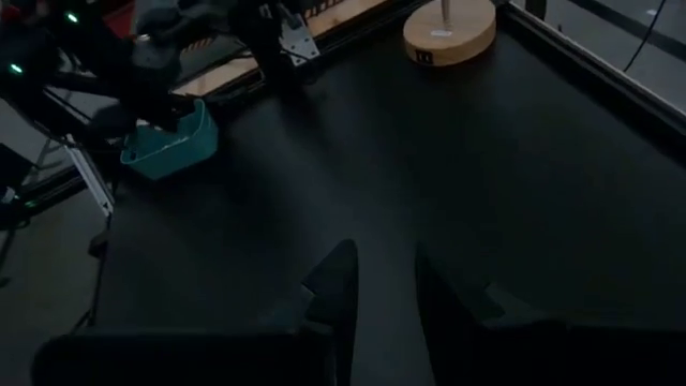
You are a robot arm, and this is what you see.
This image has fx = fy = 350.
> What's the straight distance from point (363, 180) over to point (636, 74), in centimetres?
155.3 cm
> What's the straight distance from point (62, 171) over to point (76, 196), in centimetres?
6.4 cm
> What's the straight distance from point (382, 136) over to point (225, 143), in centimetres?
28.4 cm
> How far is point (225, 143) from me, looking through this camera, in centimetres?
60.4 cm
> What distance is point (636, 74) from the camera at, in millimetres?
1390 mm
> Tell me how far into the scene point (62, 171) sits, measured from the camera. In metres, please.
0.698 m
